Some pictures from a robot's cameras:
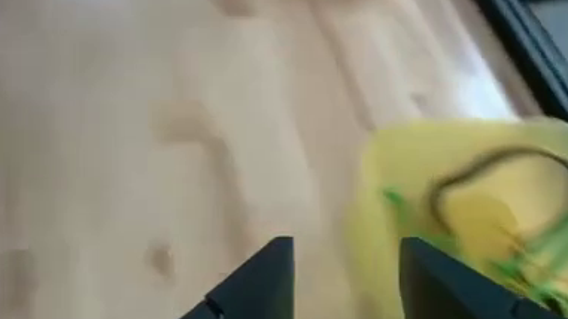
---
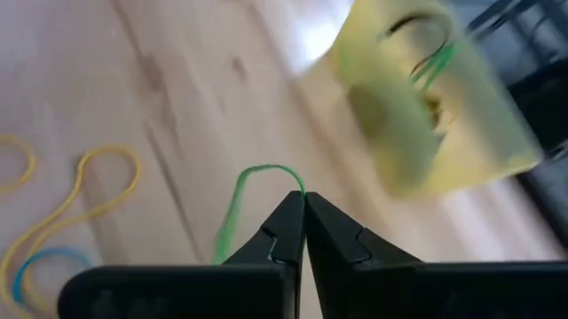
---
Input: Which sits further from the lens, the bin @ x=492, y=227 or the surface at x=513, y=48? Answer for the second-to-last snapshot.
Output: Comparing the bin @ x=492, y=227 and the surface at x=513, y=48, the more distant object is the surface at x=513, y=48.
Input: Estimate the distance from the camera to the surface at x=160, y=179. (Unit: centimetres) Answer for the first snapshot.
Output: From where the picture was taken, the surface at x=160, y=179 is about 27.3 centimeters away.
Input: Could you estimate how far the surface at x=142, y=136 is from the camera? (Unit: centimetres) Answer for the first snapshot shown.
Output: From where the picture was taken, the surface at x=142, y=136 is about 28.6 centimeters away.
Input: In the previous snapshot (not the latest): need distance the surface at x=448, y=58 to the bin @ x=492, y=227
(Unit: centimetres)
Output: The bin @ x=492, y=227 lies at a distance from the surface at x=448, y=58 of about 14.3 centimeters.
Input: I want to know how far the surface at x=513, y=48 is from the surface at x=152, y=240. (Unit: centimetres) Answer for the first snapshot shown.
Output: The real-world distance between the surface at x=513, y=48 and the surface at x=152, y=240 is approximately 29.9 centimeters.
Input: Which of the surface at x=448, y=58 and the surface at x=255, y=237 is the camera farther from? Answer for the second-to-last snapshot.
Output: Between the surface at x=255, y=237 and the surface at x=448, y=58, the one that lies farther from the camera is the surface at x=448, y=58.
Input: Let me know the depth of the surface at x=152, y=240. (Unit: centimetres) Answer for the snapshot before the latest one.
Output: The camera sees the surface at x=152, y=240 at a depth of 25.4 centimeters.
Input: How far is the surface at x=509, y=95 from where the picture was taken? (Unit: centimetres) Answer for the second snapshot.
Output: The distance between the camera and the surface at x=509, y=95 comes out to 213.0 centimeters.
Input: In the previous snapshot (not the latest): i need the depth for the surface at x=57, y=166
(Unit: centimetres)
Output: Relative to the camera, the surface at x=57, y=166 sits at a depth of 26.8 centimeters.
